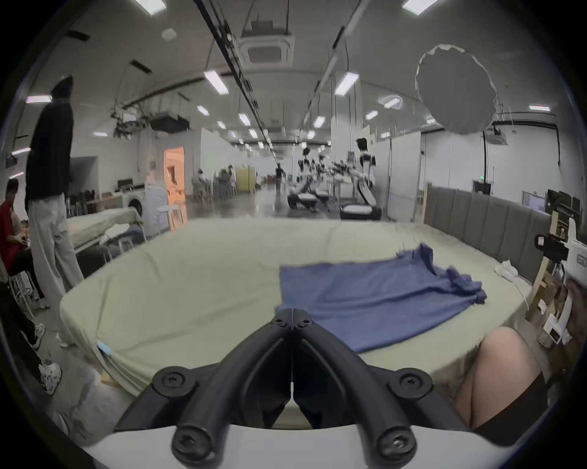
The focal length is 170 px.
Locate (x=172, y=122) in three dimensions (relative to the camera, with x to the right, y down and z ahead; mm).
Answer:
(-4698, -4378, 4689)

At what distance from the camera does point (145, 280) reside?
1.352 feet

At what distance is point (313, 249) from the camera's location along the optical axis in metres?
0.72

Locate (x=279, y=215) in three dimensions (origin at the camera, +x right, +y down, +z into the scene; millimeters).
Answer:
(-302, -425, 3730)

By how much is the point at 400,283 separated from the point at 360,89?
7778mm

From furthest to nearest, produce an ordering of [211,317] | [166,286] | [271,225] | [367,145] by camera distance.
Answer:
[367,145] > [271,225] > [166,286] > [211,317]

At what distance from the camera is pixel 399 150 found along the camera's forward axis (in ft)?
9.21

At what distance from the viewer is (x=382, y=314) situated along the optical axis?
33.2cm

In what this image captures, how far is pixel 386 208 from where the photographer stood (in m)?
3.55

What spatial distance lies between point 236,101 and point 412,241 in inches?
340.87

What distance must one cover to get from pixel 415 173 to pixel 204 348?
11.185 ft

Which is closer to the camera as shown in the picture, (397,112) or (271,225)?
(271,225)

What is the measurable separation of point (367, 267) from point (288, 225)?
594 mm

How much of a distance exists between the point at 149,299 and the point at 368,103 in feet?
30.63

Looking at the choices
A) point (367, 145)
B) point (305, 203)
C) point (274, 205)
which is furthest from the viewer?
point (274, 205)

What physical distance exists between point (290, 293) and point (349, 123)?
23.208ft

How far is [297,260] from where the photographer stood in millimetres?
607

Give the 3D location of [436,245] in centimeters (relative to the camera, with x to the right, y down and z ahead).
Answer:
(81.8, 5.9, 77.8)

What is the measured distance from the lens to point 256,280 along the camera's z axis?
1.565ft

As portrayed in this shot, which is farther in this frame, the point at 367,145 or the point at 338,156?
the point at 338,156

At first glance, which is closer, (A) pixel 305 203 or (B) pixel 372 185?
(B) pixel 372 185

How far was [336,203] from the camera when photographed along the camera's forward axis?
5160 millimetres

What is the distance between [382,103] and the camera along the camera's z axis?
5.96 m
